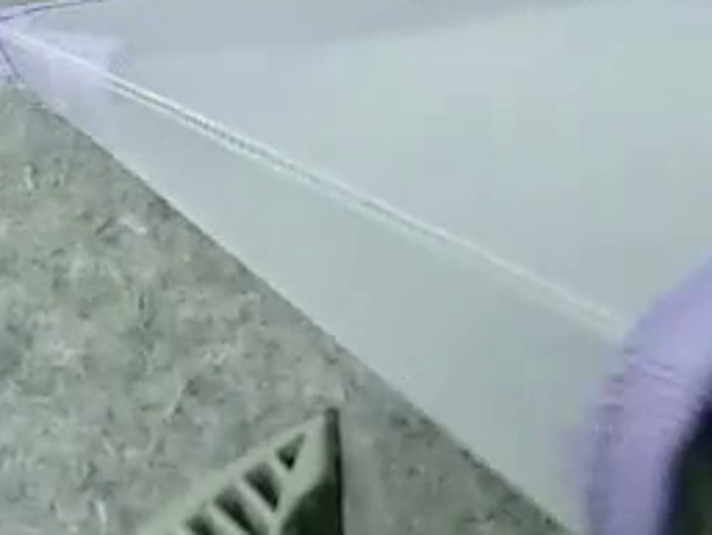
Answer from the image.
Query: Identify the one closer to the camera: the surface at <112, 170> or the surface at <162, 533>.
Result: The surface at <162, 533> is the nearer one.
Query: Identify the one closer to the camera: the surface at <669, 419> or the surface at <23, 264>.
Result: The surface at <669, 419> is the nearer one.
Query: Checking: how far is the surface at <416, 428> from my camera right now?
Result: It's about 10.8 in away.
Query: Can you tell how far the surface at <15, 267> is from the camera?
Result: 11.4 in.
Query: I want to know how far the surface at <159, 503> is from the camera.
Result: Estimated at 10.4 in.
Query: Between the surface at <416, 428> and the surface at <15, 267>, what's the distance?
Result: Straight line: 3.9 in.
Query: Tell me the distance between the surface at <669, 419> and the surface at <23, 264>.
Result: That's roughly 7.9 in.
